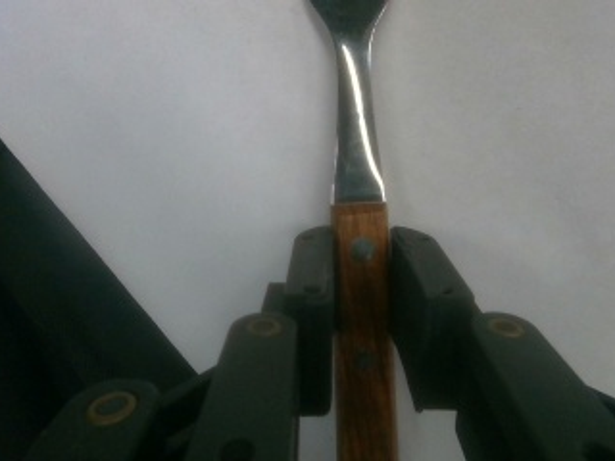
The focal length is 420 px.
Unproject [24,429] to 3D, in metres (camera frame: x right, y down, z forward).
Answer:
(-0.089, 0.063, 0.134)

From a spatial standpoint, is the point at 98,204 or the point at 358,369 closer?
the point at 358,369

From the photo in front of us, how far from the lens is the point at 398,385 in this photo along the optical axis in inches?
4.10

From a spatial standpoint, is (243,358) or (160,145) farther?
(160,145)

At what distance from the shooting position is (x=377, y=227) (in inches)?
3.43

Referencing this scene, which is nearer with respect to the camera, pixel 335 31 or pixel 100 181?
pixel 335 31

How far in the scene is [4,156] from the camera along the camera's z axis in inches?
4.56

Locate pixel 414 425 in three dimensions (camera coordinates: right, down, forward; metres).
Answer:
(0.028, 0.051, 0.108)

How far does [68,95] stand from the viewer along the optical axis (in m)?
0.112

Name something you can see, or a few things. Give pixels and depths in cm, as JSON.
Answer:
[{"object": "fork", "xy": [360, 239], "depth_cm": 8.7}]

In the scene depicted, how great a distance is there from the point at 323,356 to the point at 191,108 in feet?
0.242

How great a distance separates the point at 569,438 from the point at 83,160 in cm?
12.0

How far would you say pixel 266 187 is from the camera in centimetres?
11.0

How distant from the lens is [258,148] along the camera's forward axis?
0.360ft

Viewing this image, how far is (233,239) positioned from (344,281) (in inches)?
1.50

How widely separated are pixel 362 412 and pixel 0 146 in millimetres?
116

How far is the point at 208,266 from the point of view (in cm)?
11.4

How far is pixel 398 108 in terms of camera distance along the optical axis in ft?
0.349
